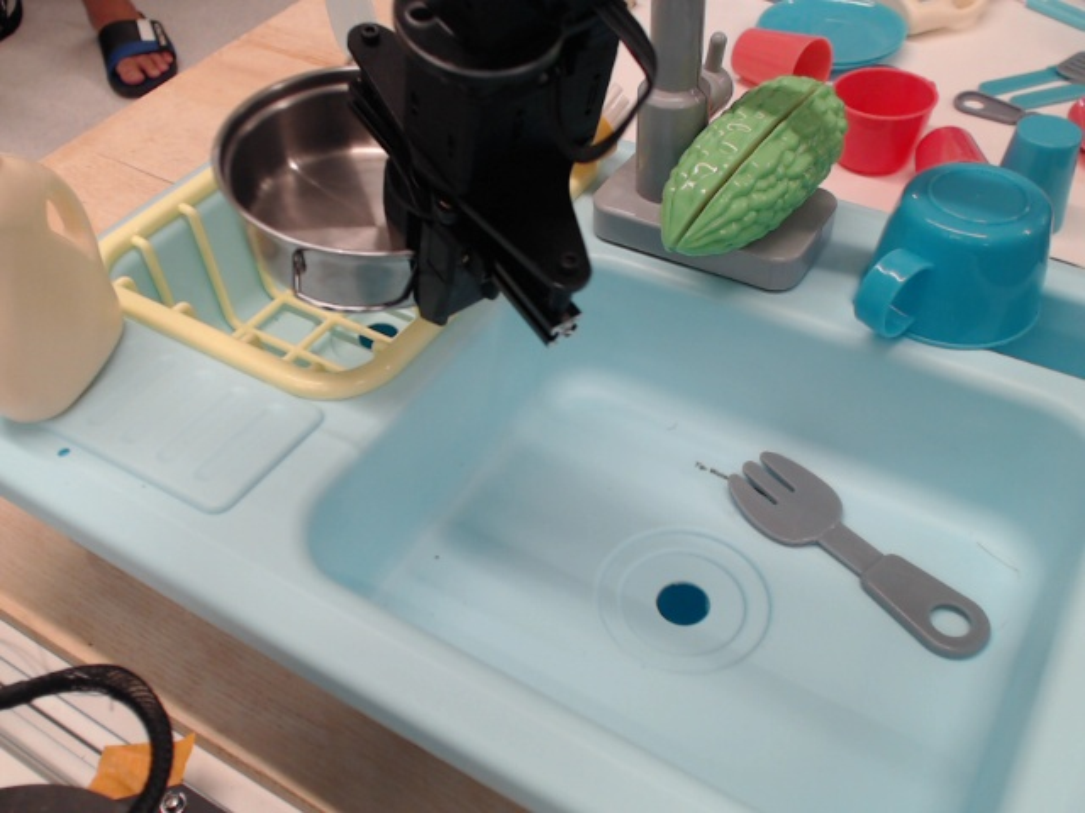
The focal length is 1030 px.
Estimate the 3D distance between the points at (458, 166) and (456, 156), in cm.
0.3
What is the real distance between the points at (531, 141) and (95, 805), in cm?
20.5
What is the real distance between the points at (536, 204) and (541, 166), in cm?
1.3
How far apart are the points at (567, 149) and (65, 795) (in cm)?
21.5
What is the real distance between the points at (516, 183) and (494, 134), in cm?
2.0
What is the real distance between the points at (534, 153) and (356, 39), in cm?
6.3
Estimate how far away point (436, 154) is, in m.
0.264
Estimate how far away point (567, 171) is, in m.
0.273
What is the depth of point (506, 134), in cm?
25.4
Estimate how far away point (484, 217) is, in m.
0.262
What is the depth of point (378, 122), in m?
0.300
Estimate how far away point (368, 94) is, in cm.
30.1
